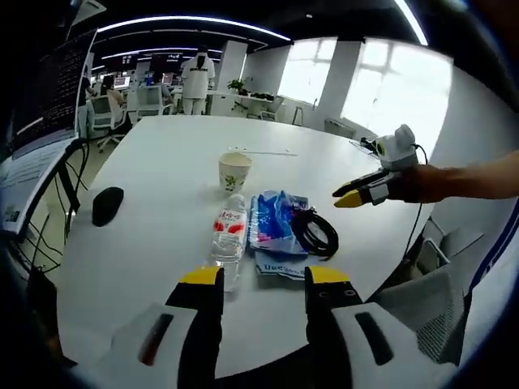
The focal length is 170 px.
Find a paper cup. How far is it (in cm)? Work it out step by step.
Location: (235, 177)
Endpoints: (219, 172), (248, 172)
Span in the image = 248 - 219 = 29 px
Real span: about 6.1 cm
Depth = focal length * real span / span in the image = 170 * 6.1 / 29 = 35.8 cm
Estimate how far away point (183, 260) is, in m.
0.22
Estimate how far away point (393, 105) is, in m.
1.79
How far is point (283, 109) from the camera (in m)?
3.48
